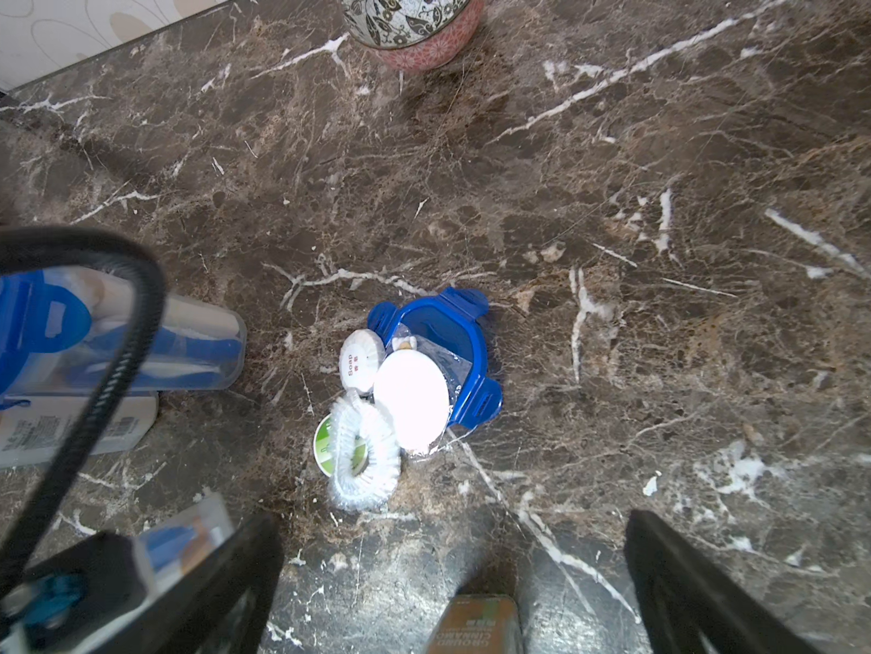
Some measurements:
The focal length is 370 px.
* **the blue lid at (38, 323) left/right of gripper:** Left.
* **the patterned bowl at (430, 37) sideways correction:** 0.7 inches to the left.
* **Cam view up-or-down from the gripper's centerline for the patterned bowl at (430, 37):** Up.
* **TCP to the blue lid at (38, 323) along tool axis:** 4.0 inches.
